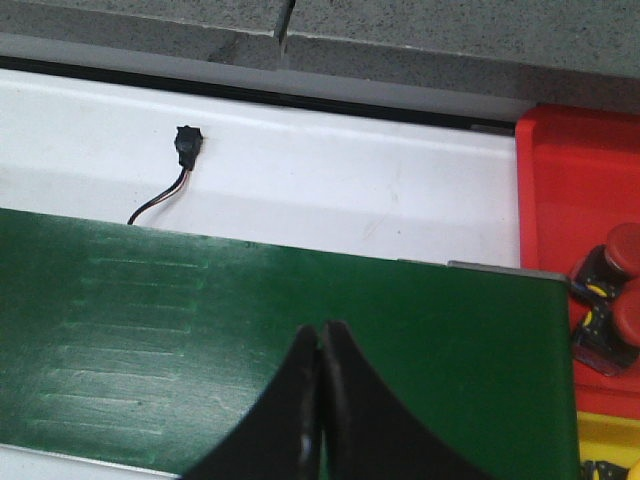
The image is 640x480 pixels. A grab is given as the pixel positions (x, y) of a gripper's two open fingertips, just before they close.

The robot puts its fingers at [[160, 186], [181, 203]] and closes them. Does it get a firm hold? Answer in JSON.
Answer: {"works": true}

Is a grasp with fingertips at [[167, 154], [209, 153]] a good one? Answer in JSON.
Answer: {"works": true}

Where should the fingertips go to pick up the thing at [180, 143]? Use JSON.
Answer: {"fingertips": [[166, 176], [196, 187]]}

